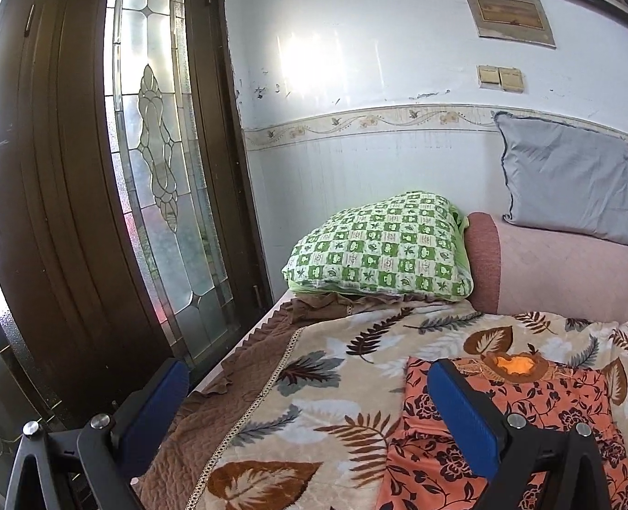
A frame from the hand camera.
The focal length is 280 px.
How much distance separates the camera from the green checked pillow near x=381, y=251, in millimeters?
726
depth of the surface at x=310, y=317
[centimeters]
67.4
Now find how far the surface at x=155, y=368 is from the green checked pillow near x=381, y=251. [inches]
30.7
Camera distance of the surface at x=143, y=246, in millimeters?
751
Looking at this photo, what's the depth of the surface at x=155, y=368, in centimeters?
75.2
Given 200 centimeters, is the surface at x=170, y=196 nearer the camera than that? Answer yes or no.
yes
